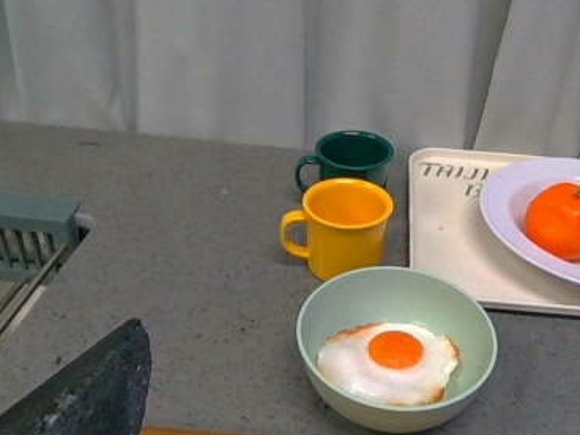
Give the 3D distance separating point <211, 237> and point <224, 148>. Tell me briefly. The distance from point <211, 237> to point <224, 148> is 185mm.
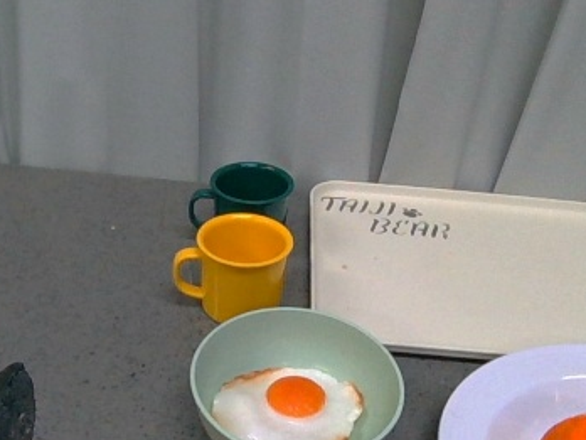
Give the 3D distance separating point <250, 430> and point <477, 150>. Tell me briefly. The distance from point <250, 430> to point <477, 150> is 446mm.
